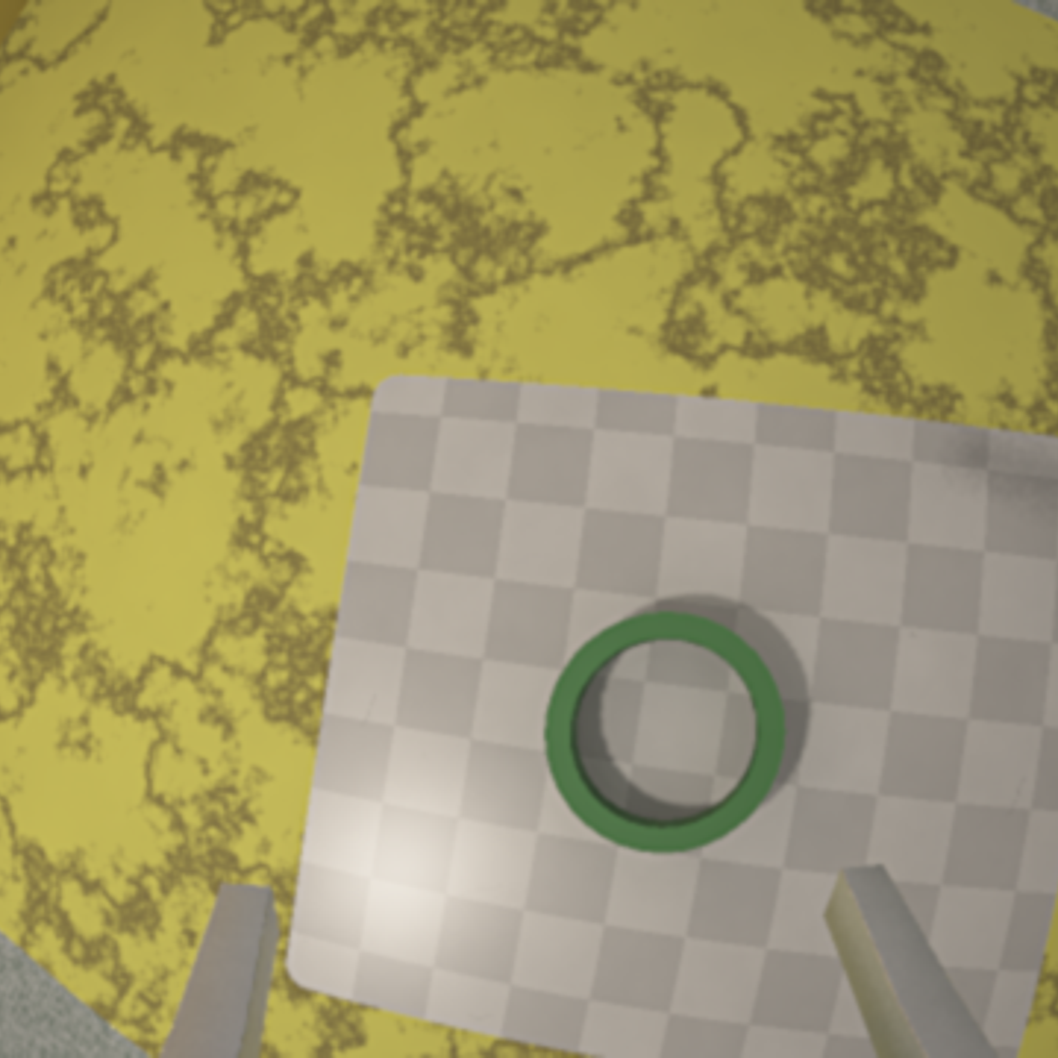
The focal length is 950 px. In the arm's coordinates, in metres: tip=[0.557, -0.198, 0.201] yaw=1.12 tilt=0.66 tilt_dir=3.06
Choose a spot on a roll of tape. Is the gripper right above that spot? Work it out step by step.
Roll of tape: at (645, 827)
Going straight down, the gripper lands at: (652, 761)
Gap right in the picture ≈ -0.002 m
Gap up in the picture ≈ -0.024 m
Picture right, in the arm's axes = (cos(yaw), sin(yaw)) = (cos(1.12), sin(1.12)) = (0.436, 0.900)
Picture up, in the arm's axes = (-sin(yaw), cos(yaw)) = (-0.900, 0.436)
Move = gap right × picture right + gap up × picture up = -0.002 × (0.436, 0.900) + (-0.024) × (-0.900, 0.436) = (0.021, -0.012) m
Target = tip + move = (0.557, -0.198) + (0.021, -0.012) = (0.578, -0.210) m
Distance to move = √(0.021² + (-0.012)²) = 0.024 m
Lined up (within 0.02 m)? 0.024 ≥ 0.02, so no
